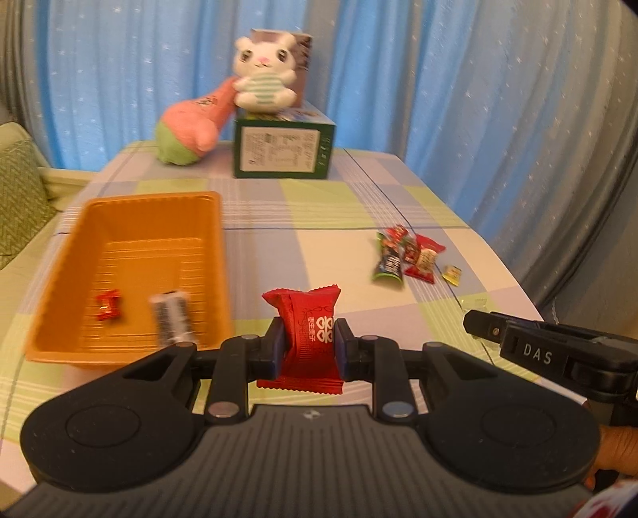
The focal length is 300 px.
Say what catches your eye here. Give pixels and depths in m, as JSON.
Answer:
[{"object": "white plush bunny", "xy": [261, 75], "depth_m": 0.512}, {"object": "red snack packet", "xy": [309, 334], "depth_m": 0.140}, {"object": "pink-green plush", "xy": [191, 131], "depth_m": 0.556}, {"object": "green box", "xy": [281, 149], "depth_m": 0.580}, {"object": "small red candy", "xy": [108, 305], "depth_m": 0.286}, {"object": "black-and-white wrapped bar", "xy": [172, 316], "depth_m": 0.291}]

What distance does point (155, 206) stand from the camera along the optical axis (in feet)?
1.28

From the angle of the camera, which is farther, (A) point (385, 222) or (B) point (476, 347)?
(A) point (385, 222)

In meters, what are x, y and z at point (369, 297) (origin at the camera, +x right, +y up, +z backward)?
(0.079, -0.061, -0.395)

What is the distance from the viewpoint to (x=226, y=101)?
1.997 feet

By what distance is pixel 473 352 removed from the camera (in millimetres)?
338

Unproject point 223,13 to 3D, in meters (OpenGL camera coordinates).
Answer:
(-0.272, 0.738, -0.667)

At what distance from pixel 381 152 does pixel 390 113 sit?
0.434 ft

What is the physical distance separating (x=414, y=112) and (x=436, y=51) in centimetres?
22.0

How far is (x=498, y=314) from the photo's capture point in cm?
18.8

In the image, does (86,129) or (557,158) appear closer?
(557,158)

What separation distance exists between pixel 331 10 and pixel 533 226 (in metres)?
1.09

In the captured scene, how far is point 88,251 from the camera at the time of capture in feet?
1.07

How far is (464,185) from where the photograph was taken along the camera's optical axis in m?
0.94

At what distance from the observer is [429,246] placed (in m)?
0.43

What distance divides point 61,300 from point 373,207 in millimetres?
549

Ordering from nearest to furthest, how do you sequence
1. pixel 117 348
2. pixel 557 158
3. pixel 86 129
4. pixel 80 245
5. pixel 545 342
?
pixel 545 342
pixel 117 348
pixel 80 245
pixel 557 158
pixel 86 129

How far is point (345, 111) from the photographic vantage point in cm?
89.3
